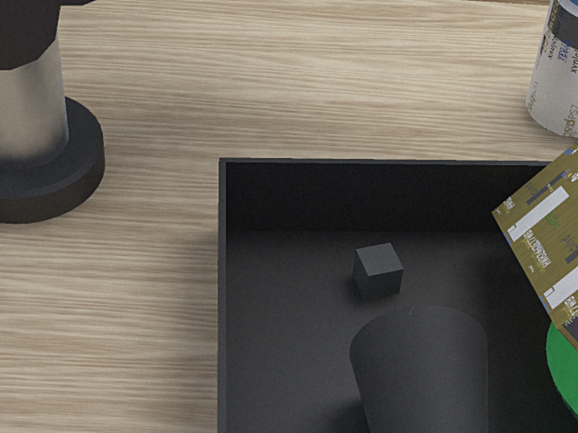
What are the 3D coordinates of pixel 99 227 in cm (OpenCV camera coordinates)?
(-14.6, 0.9, 91.5)

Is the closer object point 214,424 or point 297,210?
point 214,424

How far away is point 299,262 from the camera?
897 mm

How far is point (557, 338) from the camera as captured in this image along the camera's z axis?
811mm

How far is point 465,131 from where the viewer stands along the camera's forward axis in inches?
40.04

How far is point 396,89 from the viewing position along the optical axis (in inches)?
41.41

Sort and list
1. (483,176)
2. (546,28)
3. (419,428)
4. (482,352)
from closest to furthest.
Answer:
(419,428), (482,352), (483,176), (546,28)

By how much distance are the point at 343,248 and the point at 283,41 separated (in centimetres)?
26.5

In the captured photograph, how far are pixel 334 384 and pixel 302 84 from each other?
1.082ft

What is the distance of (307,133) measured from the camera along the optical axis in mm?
1004

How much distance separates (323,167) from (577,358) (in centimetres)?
22.6

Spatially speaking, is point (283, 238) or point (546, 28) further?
point (546, 28)

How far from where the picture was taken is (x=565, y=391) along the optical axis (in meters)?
0.794

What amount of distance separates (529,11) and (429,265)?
363 millimetres

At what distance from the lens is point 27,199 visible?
35.11 inches

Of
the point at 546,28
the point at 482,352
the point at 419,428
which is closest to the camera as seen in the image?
the point at 419,428

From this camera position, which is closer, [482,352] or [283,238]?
[482,352]

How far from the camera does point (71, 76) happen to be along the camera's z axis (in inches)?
41.04

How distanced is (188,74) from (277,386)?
1.147 feet

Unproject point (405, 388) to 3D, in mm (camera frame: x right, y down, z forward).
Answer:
(71, 104, 721)

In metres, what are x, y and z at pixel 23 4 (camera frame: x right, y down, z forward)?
(-0.174, -0.139, 0.779)

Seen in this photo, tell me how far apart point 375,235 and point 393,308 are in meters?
0.073

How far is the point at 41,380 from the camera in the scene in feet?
2.663
